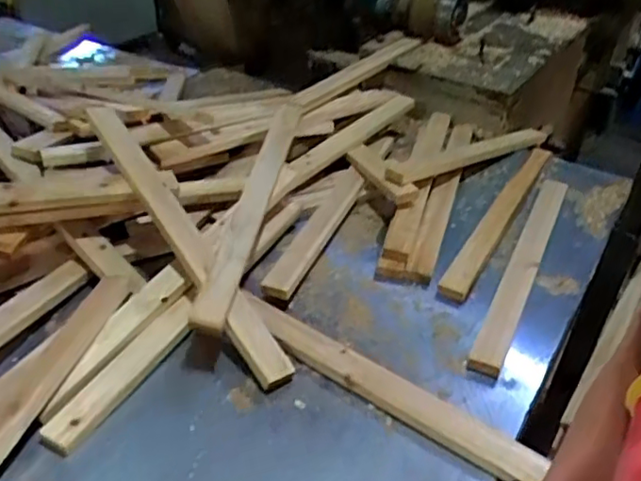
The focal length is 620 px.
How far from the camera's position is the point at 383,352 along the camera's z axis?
2.616 ft

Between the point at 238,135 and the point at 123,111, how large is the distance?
7.98 inches

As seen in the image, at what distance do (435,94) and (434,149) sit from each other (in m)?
0.144

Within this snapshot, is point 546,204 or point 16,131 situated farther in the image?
point 16,131

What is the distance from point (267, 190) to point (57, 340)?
392mm

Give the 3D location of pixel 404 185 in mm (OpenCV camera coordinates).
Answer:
(137, -90, 1006)

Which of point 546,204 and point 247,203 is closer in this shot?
point 247,203

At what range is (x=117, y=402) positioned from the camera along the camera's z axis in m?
0.714

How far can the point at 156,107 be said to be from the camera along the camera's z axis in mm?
1134

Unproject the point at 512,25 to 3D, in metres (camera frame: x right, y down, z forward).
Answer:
(0.509, -0.569, 1.645)

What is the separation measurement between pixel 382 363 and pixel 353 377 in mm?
53

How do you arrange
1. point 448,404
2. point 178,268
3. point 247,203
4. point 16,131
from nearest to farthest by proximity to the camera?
1. point 448,404
2. point 178,268
3. point 247,203
4. point 16,131

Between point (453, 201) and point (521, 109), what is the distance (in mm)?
377

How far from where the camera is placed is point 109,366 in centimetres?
74.4

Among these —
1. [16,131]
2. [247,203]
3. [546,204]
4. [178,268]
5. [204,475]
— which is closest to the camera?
[204,475]

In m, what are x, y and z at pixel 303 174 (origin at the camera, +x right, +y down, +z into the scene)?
(-0.030, -0.116, 1.082)

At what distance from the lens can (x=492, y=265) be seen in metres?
0.946

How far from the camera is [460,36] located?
1.517 m

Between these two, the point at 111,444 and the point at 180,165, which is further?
the point at 180,165

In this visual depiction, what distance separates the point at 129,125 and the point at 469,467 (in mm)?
759

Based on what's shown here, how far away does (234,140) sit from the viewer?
3.539 feet

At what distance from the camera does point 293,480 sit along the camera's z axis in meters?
0.644

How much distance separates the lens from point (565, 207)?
3.594 feet
